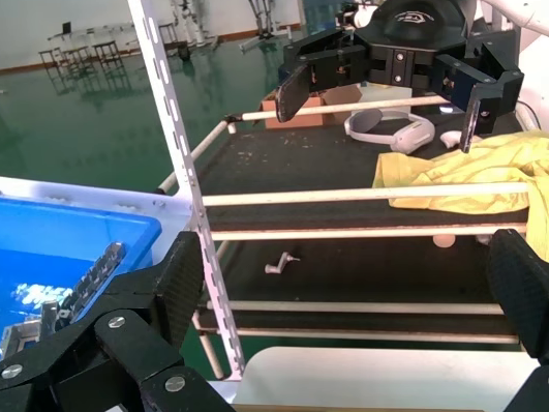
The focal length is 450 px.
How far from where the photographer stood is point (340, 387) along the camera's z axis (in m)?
0.731

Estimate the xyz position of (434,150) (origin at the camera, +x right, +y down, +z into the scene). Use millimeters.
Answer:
(506, -175, 1384)

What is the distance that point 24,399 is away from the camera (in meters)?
0.088

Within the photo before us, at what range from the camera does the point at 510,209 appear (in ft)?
3.485

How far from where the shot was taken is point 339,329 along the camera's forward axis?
1372 millimetres

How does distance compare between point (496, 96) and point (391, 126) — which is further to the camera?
point (391, 126)

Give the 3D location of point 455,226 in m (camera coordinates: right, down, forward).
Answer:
(0.457, 0.051, 1.096)

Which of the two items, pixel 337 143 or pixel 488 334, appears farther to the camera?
pixel 337 143

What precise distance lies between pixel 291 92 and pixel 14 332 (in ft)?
1.265

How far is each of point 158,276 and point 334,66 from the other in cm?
21.9

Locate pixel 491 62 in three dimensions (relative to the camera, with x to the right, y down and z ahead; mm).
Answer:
(139, -92, 278)

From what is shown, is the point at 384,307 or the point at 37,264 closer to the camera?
the point at 37,264

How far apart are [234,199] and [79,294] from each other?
76.7cm

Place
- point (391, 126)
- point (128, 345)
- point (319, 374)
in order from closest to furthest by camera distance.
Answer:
point (128, 345)
point (319, 374)
point (391, 126)

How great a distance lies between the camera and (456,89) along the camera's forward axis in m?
0.280

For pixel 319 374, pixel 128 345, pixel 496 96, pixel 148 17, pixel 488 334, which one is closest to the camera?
pixel 128 345

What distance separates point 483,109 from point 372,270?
1340 millimetres

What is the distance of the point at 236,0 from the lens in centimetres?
585.5

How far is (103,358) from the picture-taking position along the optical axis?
0.349 feet

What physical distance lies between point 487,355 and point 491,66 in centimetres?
61.3

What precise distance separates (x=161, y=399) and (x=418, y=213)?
3.734 ft

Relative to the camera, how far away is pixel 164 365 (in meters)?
0.091

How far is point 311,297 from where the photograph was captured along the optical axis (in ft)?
4.870
